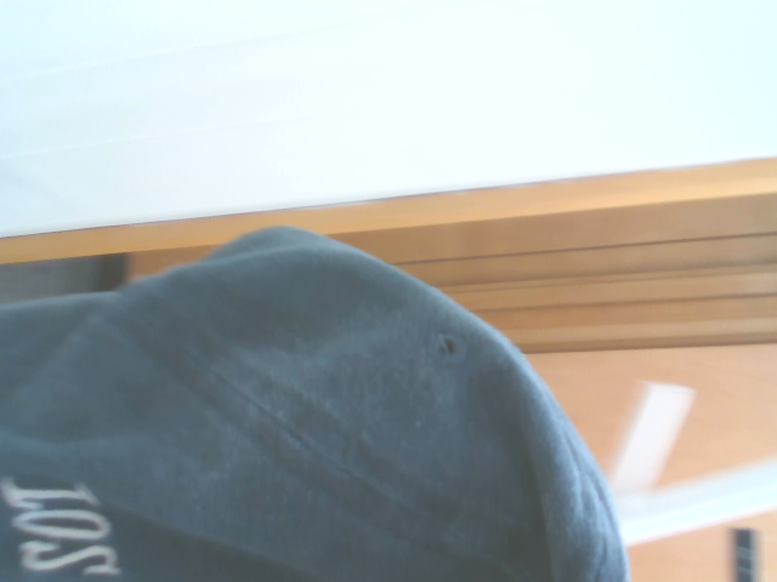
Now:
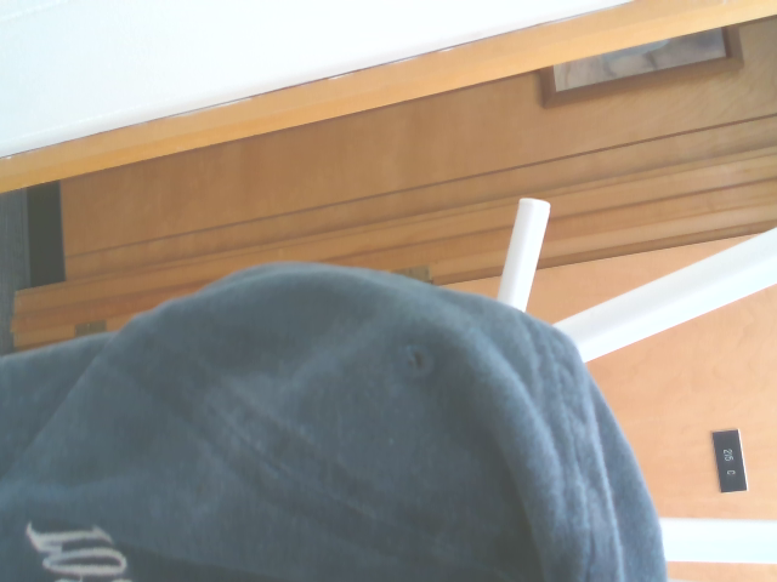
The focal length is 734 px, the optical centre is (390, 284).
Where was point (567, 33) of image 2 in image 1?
[677, 181]
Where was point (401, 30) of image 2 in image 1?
[525, 161]
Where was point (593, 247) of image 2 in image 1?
[640, 337]
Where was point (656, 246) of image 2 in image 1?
[702, 344]
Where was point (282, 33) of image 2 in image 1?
[420, 153]
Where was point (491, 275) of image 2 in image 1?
[536, 351]
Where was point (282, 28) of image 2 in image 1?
[421, 149]
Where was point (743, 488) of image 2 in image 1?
out of view
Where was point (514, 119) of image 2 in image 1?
hidden
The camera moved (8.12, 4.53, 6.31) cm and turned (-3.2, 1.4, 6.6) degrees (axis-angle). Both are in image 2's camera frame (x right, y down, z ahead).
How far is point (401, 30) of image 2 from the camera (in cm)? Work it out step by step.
Match in image 1: (525, 161)
Lens distortion: small
Corrected for the turn = (525, 161) rotated by (3.2, -1.4, -6.6) degrees = (491, 105)
Shift in x = 491 − 401 = 90 px
Pixels from centre = 491 − 390 = 101 px
Depth = (focal length × move right − pixels from centre × move ahead) ÷ shift = (734 × 8.12 − 101 × 6.31) ÷ 90 = (5960.08 − 637.31) ÷ 90 = 5322.77 ÷ 90 = 59.1 cm
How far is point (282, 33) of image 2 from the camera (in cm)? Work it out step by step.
Match in image 1: (420, 153)
Lens distortion: small
Corrected for the turn = (420, 153) rotated by (3.2, -1.4, -6.6) degrees = (385, 109)
Shift in x = 385 − 282 = 103 px
Pixels from centre = 385 − 390 = -5 px
Depth = (focal length × move right − pixels from centre × move ahead) ÷ shift = (734 × 8.12 − (-5) × 6.31) ÷ 103 = (5960.08 − (-31.55)) ÷ 103 = 5991.63 ÷ 103 = 58.2 cm
